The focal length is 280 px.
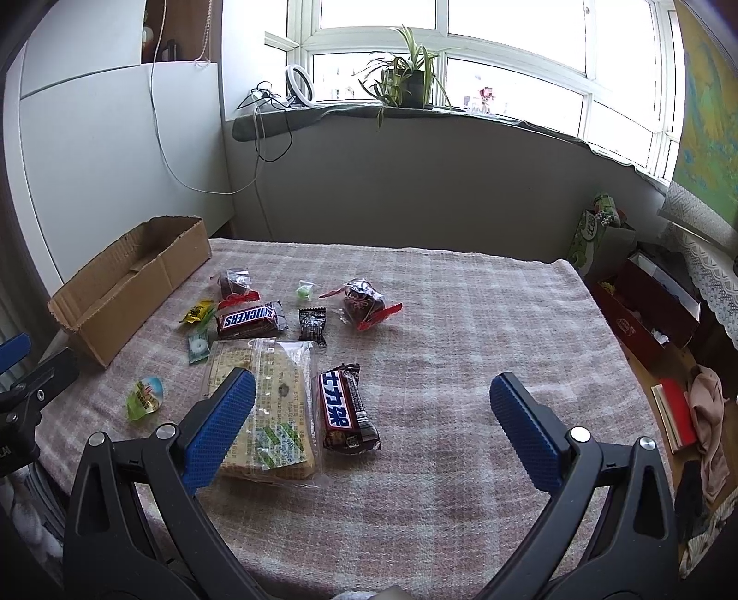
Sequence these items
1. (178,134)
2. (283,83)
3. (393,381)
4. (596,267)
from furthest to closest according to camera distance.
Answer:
(283,83) > (596,267) > (178,134) > (393,381)

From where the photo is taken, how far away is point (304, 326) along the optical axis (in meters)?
0.272

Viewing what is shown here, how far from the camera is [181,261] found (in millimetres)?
325

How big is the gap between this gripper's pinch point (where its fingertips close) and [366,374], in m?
0.118

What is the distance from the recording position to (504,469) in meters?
0.163

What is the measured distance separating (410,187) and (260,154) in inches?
17.21

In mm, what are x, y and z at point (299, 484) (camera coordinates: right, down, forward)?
(-45, 122, 147)

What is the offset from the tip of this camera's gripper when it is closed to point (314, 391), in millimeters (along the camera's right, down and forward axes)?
(-42, 37, 69)

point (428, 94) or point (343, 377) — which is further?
point (428, 94)

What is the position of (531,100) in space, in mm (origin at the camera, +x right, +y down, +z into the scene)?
(852, -1010, 1071)

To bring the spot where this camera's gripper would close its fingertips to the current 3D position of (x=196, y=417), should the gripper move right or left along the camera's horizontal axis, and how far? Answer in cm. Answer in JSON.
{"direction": "left", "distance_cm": 5.5}

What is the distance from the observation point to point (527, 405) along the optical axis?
0.252 feet

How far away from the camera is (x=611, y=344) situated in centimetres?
24.9

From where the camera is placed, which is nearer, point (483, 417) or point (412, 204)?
point (483, 417)

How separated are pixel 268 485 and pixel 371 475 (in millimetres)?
73

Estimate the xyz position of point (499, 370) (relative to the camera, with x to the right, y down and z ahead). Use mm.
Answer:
(120, 73, 238)

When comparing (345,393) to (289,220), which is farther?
(289,220)

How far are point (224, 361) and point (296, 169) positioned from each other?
0.665 m

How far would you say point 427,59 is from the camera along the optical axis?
51.7 centimetres

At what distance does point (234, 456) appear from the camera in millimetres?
145

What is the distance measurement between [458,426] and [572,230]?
0.830 meters

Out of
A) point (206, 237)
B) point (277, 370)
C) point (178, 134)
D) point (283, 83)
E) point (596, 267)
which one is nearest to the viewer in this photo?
point (277, 370)

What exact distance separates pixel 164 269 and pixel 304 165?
53.7cm

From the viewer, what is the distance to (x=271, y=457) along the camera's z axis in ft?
0.487

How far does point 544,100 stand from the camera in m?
1.052

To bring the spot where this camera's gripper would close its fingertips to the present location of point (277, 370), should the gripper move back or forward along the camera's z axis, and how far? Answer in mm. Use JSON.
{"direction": "forward", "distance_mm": 66}

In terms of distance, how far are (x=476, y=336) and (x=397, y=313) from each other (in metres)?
0.088
